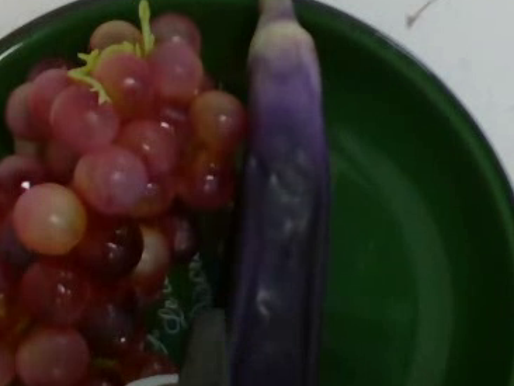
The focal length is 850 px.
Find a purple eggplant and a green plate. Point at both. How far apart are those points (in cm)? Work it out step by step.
Purple eggplant: pixel (284, 221), depth ≈ 27.0 cm
Green plate: pixel (430, 305), depth ≈ 30.8 cm
Difference across the image ≈ 6.1 cm
Depth difference = 30.8 - 27.0 = 3.8 cm
Total distance = √(difference across the image² + depth difference²) = √(6.1² + 3.8²) = 7.2 cm
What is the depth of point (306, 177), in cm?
27.5
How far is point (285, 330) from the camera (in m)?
0.258
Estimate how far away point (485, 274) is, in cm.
29.9
